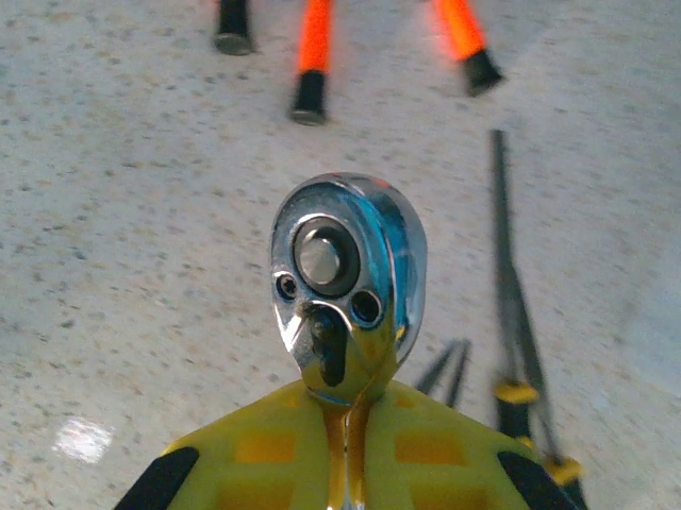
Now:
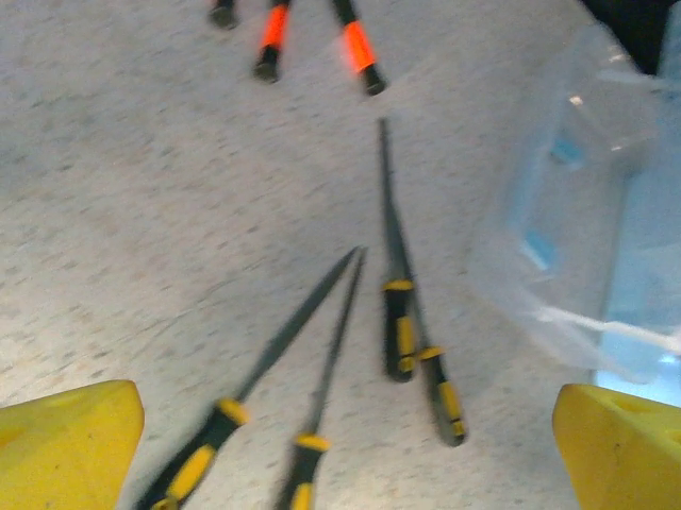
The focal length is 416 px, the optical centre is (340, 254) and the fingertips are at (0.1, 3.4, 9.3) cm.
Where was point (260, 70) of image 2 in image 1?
[297, 116]
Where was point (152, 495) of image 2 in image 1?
out of view
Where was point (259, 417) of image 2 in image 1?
out of view
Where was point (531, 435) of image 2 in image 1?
out of view
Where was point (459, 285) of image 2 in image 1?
[610, 362]
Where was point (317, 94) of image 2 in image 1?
[392, 117]
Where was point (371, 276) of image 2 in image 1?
[480, 375]
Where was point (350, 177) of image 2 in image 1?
[448, 242]
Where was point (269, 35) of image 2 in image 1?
[306, 55]
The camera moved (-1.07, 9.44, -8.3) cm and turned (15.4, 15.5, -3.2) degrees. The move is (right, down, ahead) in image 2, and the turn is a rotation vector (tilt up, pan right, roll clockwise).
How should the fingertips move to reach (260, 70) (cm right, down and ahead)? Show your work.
Same point in image 1: (297, 116)
Lens distortion: small
With the camera's turn undone = (297, 116) rotated by (-15.4, -15.5, 3.2) degrees = (187, 223)
Parallax in y = 223 - 70 = 153 px
Pixels from centre = 223 - 254 = -31 px
Depth = (focal length × move down - pixels from centre × move ahead) / parallax = (416 × 9.44 - (-31) × (-8.3)) / 153 = (3927.04 - 257.3) / 153 = 3669.74 / 153 = 24.0 cm
Right of the camera = (x - centre x) × depth / focal length = (260 - 340) × 24.0 / 416 = -4.6 cm
Down from the camera = (y - centre y) × depth / focal length = (70 - 254) × 24.0 / 416 = -10.6 cm
From the fingertips = (right, down, depth) - fingertips = (-4.6, -10.6, 24.0) - (0.1, 3.4, 9.3) = (-4.7, -14.0, 14.7) cm
Between the fingers? no
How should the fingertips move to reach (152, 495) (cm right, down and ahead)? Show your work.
Same point in image 1: out of view, so can't triangulate
Depth ≈ 17.2 cm
Right of the camera ≈ -7.9 cm
Down from the camera ≈ 10.1 cm
From the fingertips = (right, down, depth) - fingertips = (-7.9, 10.1, 17.2) - (0.1, 3.4, 9.3) = (-8.0, 6.7, 7.9) cm
Between the fingers? no
